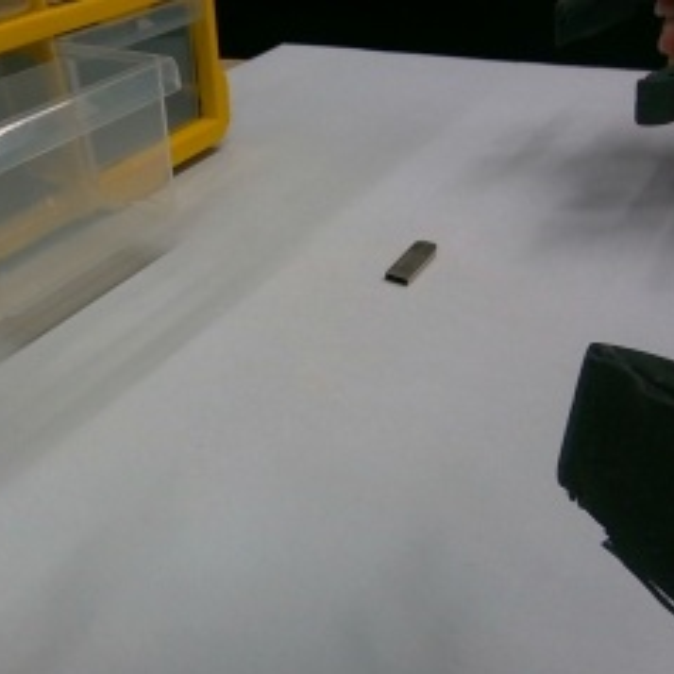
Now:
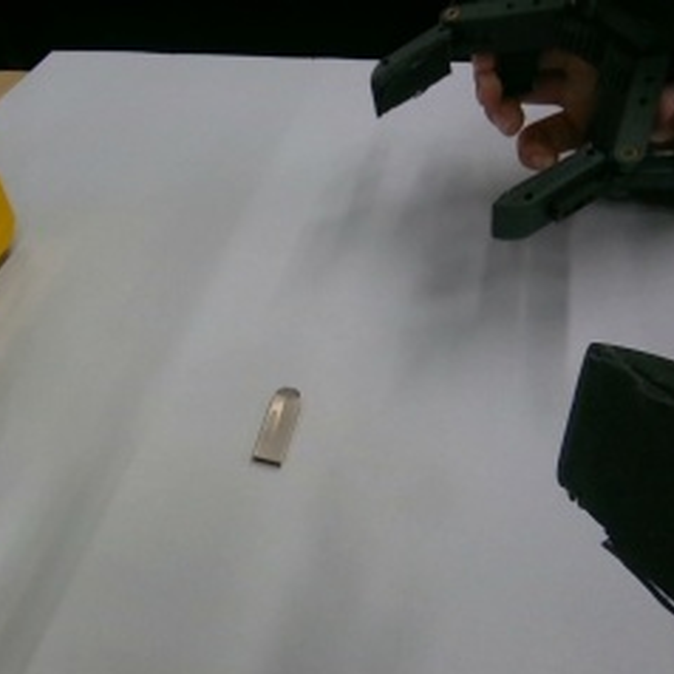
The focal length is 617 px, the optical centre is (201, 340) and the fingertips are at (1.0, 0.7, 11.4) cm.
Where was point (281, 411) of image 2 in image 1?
[417, 253]
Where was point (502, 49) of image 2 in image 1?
out of view
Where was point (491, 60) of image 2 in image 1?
out of view
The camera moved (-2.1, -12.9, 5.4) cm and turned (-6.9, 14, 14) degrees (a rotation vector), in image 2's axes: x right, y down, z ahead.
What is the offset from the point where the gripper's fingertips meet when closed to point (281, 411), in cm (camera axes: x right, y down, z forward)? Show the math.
Match in image 1: (417, 253)
Lens distortion: small
Corrected for the turn = (417, 253) rotated by (6.9, -14, -14) degrees = (228, 151)
Shift in y = 151 - 411 = -260 px
Pixels from centre = 151 - 340 = -189 px
Depth = (focal length * move down - pixels from centre * move ahead) / shift = (617 * (-12.9) - (-189) * 5.4) / (-260) = (-7959.3 - (-1020.6)) / (-260) = -6938.7 / (-260) = 26.7 cm
Right of the camera = (x - centre x) * depth / focal length = (281 - 201) * 26.7 / 617 = 3.5 cm
Down from the camera = (y - centre y) * depth / focal length = (411 - 340) * 26.7 / 617 = 3.1 cm
From the fingertips = (right, down, depth) - fingertips = (3.5, 3.1, 26.7) - (1.0, 0.7, 11.4) = (2.5, 2.4, 15.3) cm
Would the fingertips close on that exact spot? no
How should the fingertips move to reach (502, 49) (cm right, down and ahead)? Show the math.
Match in image 1: out of view, so can't triangulate
Estimated depth ≈ 26.8 cm
Right of the camera ≈ 13.2 cm
Down from the camera ≈ -12.8 cm
From the fingertips = (right, down, depth) - fingertips = (13.2, -12.8, 26.8) - (1.0, 0.7, 11.4) = (12.2, -13.5, 15.4) cm
Would the fingertips close on that exact spot? no
